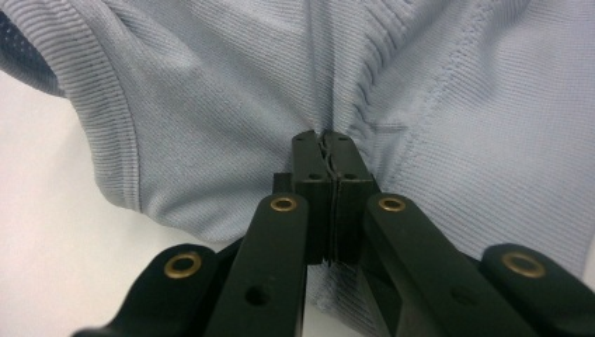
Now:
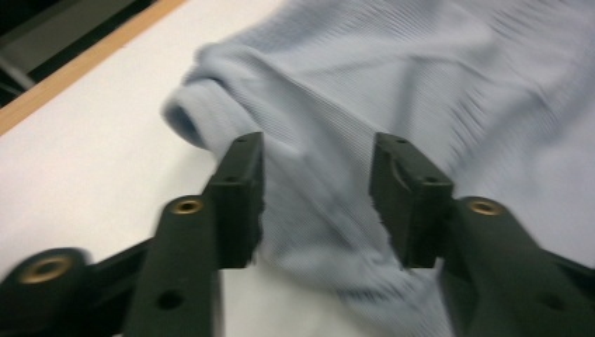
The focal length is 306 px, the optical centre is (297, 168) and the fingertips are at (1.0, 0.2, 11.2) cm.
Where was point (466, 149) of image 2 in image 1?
[391, 40]
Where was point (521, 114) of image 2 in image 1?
out of view
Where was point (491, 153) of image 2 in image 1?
[431, 40]
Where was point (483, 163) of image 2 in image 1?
[420, 54]
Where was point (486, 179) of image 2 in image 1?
[425, 77]
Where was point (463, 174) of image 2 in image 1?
[393, 69]
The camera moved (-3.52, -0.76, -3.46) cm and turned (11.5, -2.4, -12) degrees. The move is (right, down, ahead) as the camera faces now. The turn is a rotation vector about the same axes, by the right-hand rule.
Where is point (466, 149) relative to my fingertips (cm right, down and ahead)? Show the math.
Match in image 1: (391, 40)
Lens distortion: small
Without the rotation = (391, 40) rotated by (-11.5, 2.4, 12) degrees = (417, 128)
Disparity in x = 417 - 466 = -49 px
Pixels from centre = 417 - 297 = 120 px
Depth = (focal length · move right - pixels from centre · move ahead) / disparity = (306 · (-3.52) - 120 · (-3.46)) / (-49) = (-1077.12 - (-415.2)) / (-49) = -661.92 / (-49) = 13.5 cm
Right of the camera = (x - centre x) · depth / focal length = (466 - 297) · 13.5 / 306 = 7.5 cm
Down from the camera = (y - centre y) · depth / focal length = (149 - 168) · 13.5 / 306 = -0.8 cm
From the fingertips = (right, down, depth) - fingertips = (7.5, -0.8, 13.5) - (1.0, 0.2, 11.2) = (6.5, -1.0, 2.3) cm
Between the fingers? no
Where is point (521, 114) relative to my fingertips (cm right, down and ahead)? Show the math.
Match in image 1: out of view, so can't triangulate
Depth ≈ 15.4 cm
Right of the camera ≈ 11.4 cm
Down from the camera ≈ -2.8 cm
From the fingertips = (right, down, depth) - fingertips = (11.4, -2.8, 15.4) - (1.0, 0.2, 11.2) = (10.4, -3.0, 4.2) cm
Between the fingers? no
